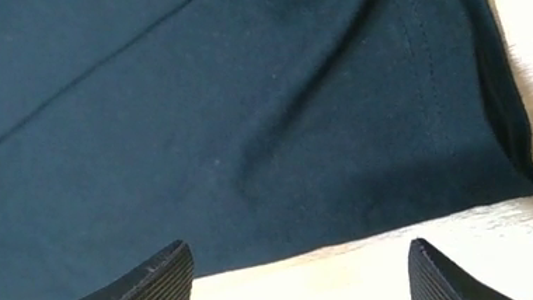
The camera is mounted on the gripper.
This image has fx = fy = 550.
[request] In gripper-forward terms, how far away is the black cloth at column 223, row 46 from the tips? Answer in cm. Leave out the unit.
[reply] 9.0
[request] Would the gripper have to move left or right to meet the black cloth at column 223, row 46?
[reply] left
